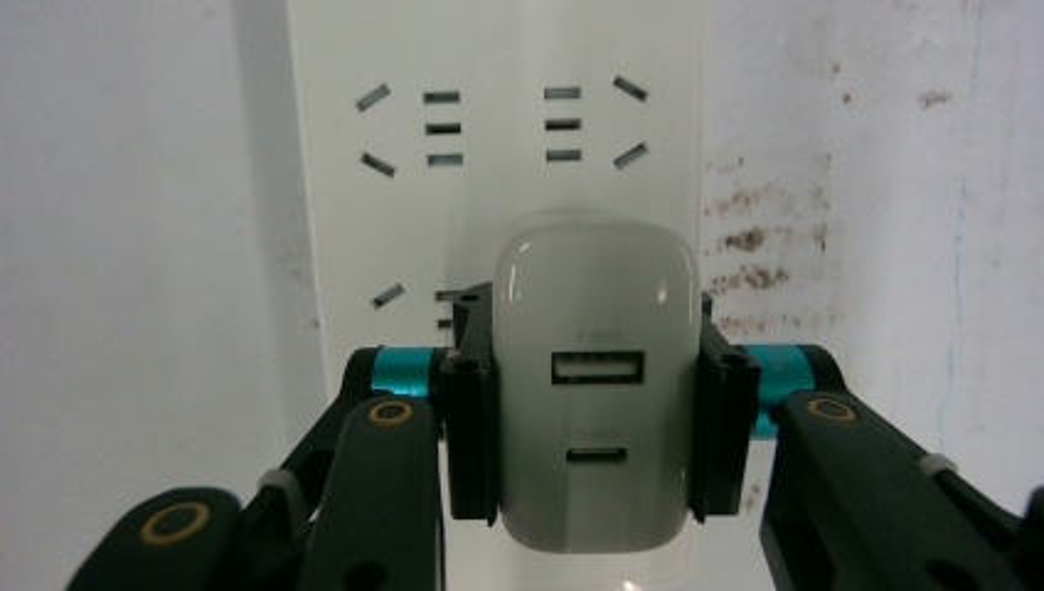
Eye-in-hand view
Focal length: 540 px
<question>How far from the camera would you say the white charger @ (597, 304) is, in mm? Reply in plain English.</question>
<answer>Seen from the camera, the white charger @ (597, 304) lies at a depth of 81 mm.</answer>
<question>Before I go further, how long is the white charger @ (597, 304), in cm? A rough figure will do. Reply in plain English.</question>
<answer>Along its longest axis, the white charger @ (597, 304) measures 5 cm.</answer>
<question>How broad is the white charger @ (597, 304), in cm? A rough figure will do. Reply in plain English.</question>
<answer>From the image, the width of the white charger @ (597, 304) is estimated at 3 cm.</answer>
